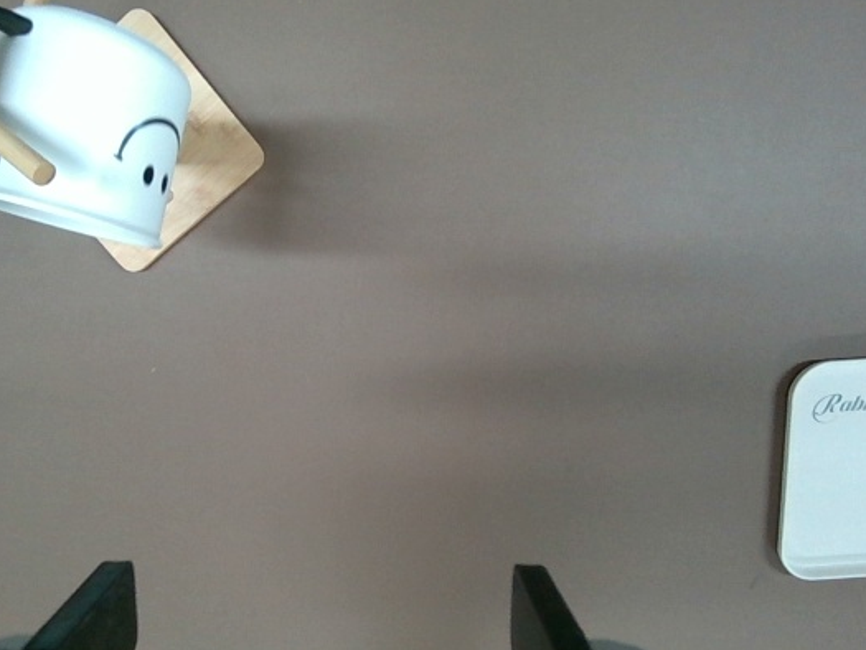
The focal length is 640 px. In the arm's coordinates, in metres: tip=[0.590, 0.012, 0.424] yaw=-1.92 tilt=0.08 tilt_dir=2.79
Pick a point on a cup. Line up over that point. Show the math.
Cup: at (80, 117)
Spot straight below the gripper: (353, 348)
Offset right in the image ~ -0.107 m
Offset up in the image ~ 0.147 m
Image right, in the arm's axes = (cos(yaw), sin(yaw)) = (cos(-1.92), sin(-1.92)) = (-0.342, -0.940)
Image up, in the arm's axes = (-sin(yaw), cos(yaw)) = (0.940, -0.342)
Move = offset right * image right + offset up * image up = -0.107 * (-0.342, -0.940) + 0.147 * (0.940, -0.342) = (0.175, 0.050) m
Target = tip + move = (0.590, 0.012) + (0.175, 0.050) = (0.765, 0.062) m
Length of the move = sqrt(0.175**2 + 0.050**2) = 0.182 m
Lined up before moving (within 0.02 m)? 0.182 >= 0.02, so no
